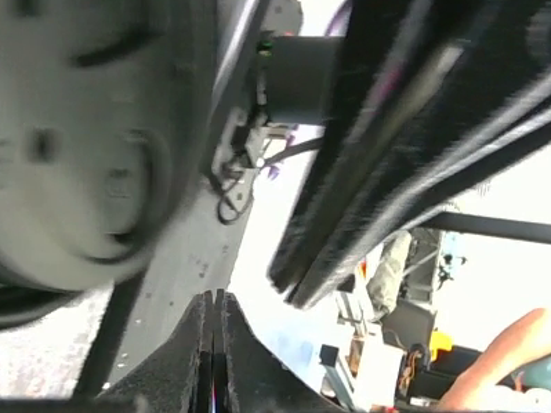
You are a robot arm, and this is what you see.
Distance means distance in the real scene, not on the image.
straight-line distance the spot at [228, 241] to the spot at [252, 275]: 3.1 inches
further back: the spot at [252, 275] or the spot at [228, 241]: the spot at [252, 275]
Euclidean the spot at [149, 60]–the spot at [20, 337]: 6.5 inches
